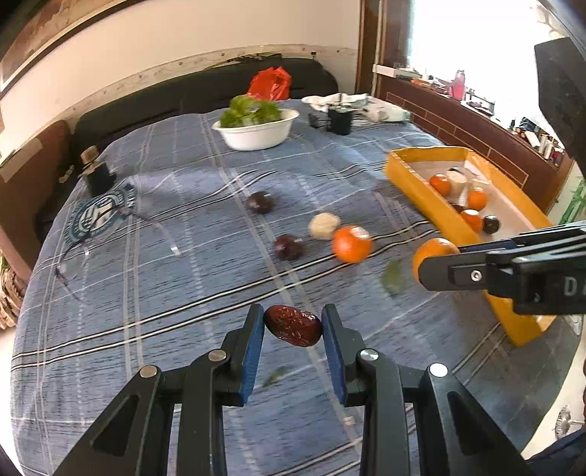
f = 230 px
Relative to the camera, the surface at (144, 232) sits at a depth of 254 millimetres.
The picture puts the surface at (348, 416) at a depth of 125 millimetres.
The estimated depth of the surface at (176, 238) from the camera is 247 millimetres.
